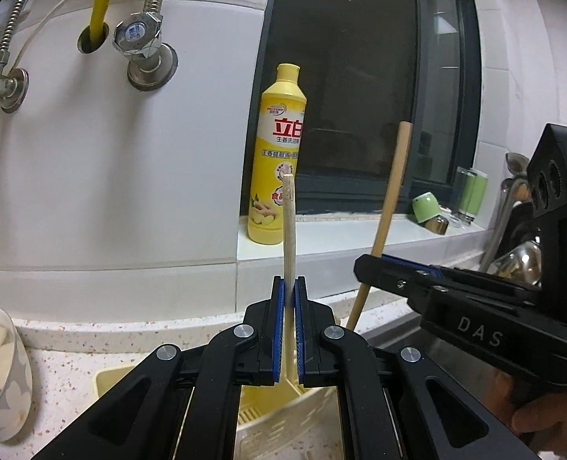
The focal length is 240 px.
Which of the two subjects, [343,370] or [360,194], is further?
[360,194]

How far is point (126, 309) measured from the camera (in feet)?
0.83

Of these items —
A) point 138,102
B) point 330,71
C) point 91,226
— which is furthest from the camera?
point 330,71

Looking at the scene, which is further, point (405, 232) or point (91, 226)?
point (405, 232)

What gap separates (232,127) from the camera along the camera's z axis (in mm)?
229

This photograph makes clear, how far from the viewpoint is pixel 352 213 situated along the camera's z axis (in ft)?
1.62

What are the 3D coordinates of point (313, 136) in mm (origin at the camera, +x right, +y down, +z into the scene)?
(52, -164, 406)

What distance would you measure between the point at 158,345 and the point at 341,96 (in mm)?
502

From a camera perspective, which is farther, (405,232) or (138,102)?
(405,232)

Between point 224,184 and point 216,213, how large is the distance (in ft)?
0.11

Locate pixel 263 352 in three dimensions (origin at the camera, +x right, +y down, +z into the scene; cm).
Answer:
(-0.6, 4.0, 7.3)

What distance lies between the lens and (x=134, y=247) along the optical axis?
233 millimetres

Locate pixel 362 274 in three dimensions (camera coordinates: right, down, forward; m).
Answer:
(0.051, 0.028, 0.148)

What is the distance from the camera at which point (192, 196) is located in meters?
0.24

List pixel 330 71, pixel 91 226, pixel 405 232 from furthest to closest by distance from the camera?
pixel 405 232, pixel 330 71, pixel 91 226

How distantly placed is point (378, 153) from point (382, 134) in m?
0.04

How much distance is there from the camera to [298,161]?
41.3 centimetres

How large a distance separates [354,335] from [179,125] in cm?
22.7

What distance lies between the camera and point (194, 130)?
21.5 cm

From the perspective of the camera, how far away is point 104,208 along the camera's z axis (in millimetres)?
203

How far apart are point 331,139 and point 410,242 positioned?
0.823ft

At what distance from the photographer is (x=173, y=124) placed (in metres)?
0.20

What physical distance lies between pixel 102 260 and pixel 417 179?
2.426ft
